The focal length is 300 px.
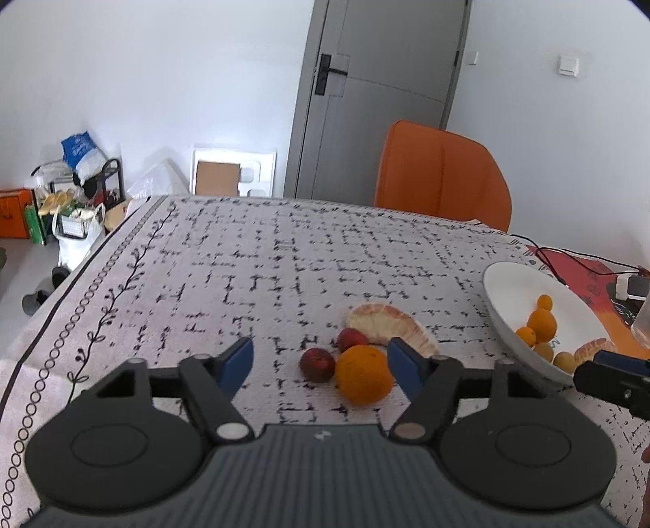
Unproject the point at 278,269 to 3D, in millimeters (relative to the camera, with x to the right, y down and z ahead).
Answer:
(-45, -1, 311)

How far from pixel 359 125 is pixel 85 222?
5.025 feet

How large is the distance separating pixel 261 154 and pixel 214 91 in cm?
44.8

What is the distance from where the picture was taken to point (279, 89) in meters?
1.369

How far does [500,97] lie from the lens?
1074 mm

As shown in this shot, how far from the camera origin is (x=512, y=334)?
230mm

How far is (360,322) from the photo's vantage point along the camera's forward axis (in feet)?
0.825

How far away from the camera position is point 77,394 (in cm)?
14.7

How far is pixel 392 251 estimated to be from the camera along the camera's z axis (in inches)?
15.21

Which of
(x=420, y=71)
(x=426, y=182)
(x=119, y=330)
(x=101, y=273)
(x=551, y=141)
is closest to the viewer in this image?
(x=119, y=330)

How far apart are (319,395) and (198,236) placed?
0.802ft

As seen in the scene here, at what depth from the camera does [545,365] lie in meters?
0.204

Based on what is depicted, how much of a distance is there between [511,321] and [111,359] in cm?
39.3

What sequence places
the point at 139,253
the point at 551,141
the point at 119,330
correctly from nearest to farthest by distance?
the point at 119,330 < the point at 139,253 < the point at 551,141

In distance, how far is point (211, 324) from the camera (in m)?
0.232

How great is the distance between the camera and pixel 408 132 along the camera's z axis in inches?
27.34

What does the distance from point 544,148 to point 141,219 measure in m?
1.300

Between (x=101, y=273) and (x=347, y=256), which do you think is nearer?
(x=101, y=273)

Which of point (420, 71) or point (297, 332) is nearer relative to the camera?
point (297, 332)

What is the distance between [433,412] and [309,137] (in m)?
1.649

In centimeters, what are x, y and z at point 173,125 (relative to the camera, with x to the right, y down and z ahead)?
(-80.8, -79.7, 137.6)

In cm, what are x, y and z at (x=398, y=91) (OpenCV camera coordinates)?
(42.8, -99.5, 142.9)

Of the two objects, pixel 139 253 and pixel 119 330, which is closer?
pixel 119 330
